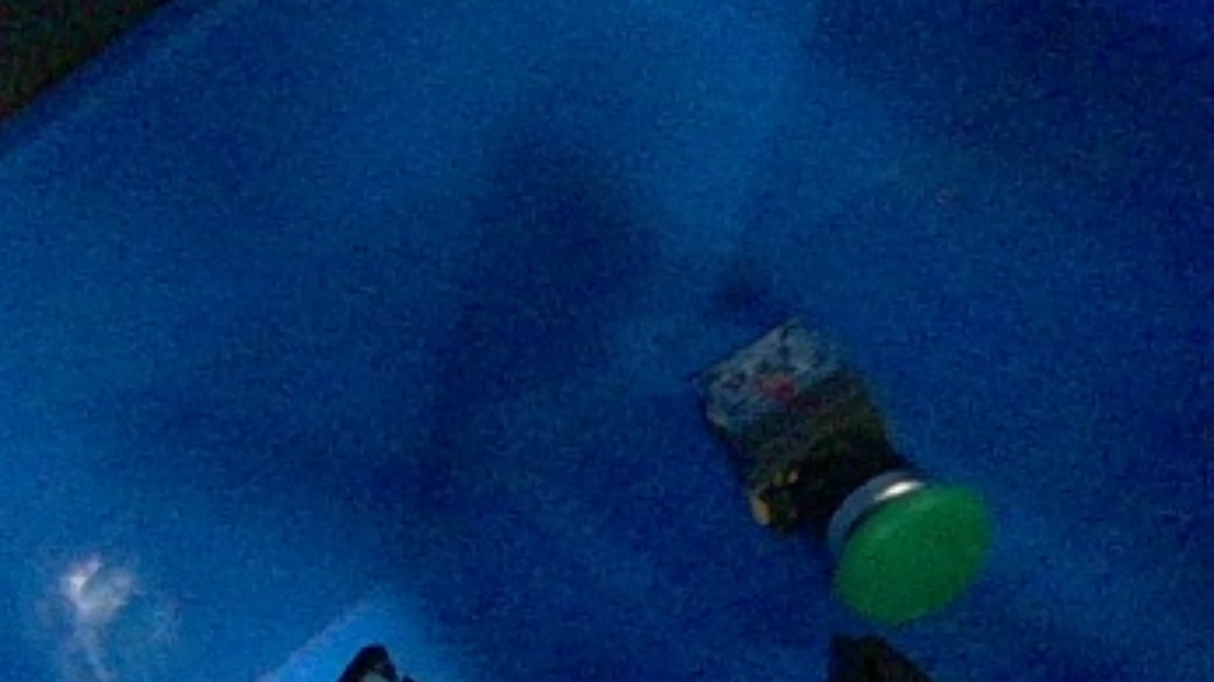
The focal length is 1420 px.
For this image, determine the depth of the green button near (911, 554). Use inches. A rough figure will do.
12 inches.
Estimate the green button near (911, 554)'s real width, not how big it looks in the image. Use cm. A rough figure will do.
4 centimetres.
